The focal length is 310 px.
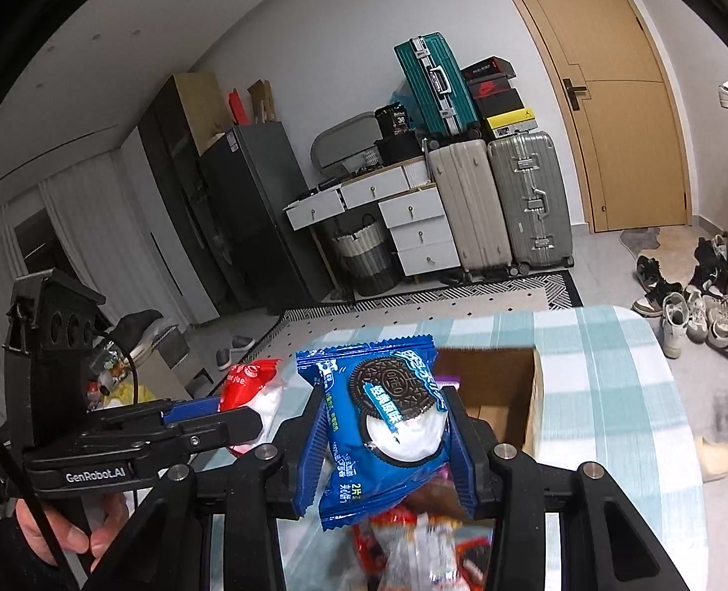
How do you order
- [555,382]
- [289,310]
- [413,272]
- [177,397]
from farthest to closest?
[289,310]
[413,272]
[177,397]
[555,382]

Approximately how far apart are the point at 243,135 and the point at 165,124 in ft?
3.529

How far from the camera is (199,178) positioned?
2.150 meters

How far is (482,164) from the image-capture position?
135.3 centimetres

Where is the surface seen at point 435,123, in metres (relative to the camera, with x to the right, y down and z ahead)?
(0.356, -0.913, 1.390)

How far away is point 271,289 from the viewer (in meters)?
2.367

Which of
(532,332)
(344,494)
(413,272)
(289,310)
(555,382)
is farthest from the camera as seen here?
(289,310)

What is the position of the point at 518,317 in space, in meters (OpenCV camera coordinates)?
(0.272, 0.034, 0.488)

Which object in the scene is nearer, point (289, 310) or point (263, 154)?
point (263, 154)

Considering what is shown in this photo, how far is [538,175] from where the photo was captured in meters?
1.237

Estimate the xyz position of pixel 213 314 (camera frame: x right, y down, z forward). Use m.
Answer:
(-1.590, 0.167, 2.930)

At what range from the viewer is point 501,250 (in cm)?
152.7

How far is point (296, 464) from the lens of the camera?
72 millimetres

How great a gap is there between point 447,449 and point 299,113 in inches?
98.26

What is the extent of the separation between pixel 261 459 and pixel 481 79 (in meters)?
1.835

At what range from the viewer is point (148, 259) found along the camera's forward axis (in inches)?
110.80

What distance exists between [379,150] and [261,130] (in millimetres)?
963

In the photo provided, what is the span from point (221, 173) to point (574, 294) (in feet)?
7.688

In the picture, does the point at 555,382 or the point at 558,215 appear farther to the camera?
the point at 558,215

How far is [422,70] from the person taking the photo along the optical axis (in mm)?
1254

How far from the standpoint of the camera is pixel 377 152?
5.815ft

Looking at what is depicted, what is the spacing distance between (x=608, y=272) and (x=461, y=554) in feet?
5.197

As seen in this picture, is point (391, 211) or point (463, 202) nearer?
point (463, 202)
